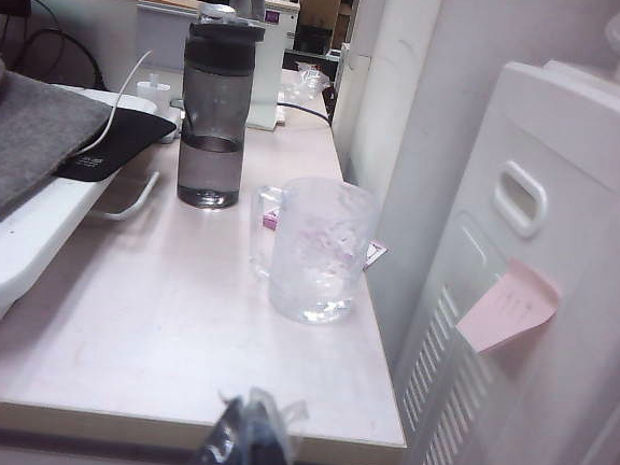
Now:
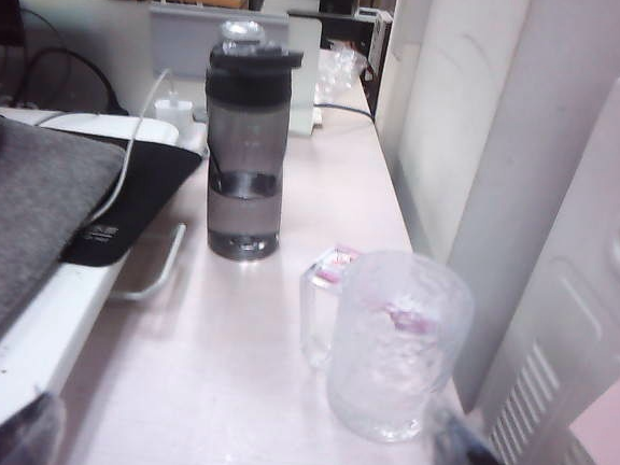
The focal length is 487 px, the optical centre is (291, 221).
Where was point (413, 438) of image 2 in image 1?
[334, 321]
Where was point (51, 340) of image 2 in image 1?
[49, 219]
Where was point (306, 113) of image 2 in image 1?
[270, 109]
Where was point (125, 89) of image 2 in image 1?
[110, 75]
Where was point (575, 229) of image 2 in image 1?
[472, 188]
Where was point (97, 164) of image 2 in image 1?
[88, 112]
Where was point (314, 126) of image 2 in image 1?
[277, 123]
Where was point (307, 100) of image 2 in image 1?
[271, 99]
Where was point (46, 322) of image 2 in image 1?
[45, 209]
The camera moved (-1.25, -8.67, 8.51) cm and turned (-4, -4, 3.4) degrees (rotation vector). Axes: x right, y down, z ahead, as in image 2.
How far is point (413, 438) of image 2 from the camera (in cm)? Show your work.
In image 1: (334, 321)
Lens distortion: small
With the camera's turn undone = (334, 321) rotated by (4, 4, -3.4) degrees = (373, 283)
Parallax in y = 283 - 438 = -155 px
Pixels from centre = 283 - 221 = 62 px
Depth = (focal length * move down - pixels from centre * move ahead) / parallax = (487 * (-8.67) - 62 * 8.51) / (-155) = (-4222.29 - 527.62) / (-155) = -4749.91 / (-155) = 30.6 cm
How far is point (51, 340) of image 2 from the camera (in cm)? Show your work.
In image 1: (49, 219)
Lens distortion: small
With the camera's turn undone = (49, 219) rotated by (4, 4, -3.4) degrees = (89, 199)
Parallax in y = 199 - 340 = -141 px
Pixels from centre = 199 - 221 = -22 px
Depth = (focal length * move down - pixels from centre * move ahead) / parallax = (487 * (-8.67) - (-22) * 8.51) / (-141) = (-4222.29 - (-187.22)) / (-141) = -4035.07 / (-141) = 28.6 cm
